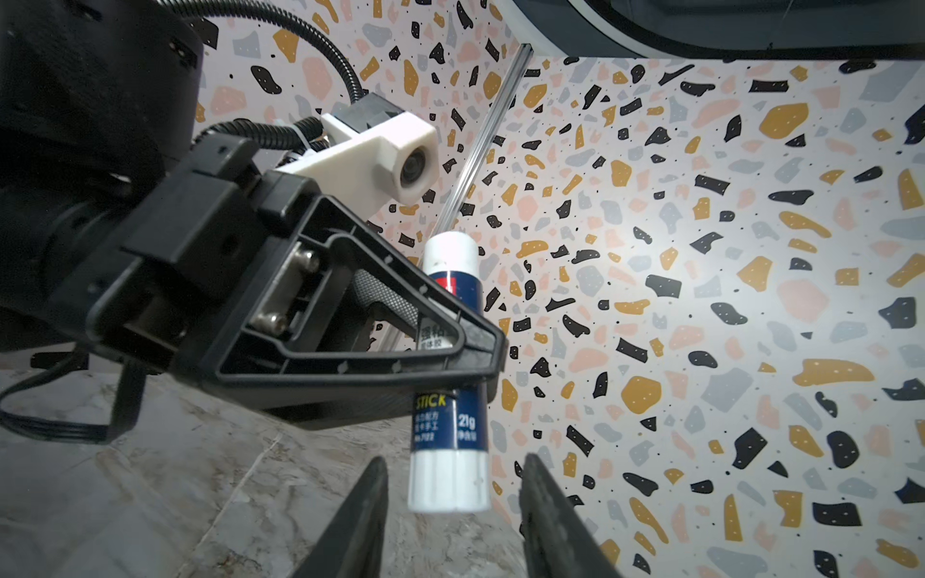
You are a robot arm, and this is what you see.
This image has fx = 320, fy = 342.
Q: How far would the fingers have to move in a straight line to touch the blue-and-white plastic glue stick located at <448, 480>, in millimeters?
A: roughly 4 mm
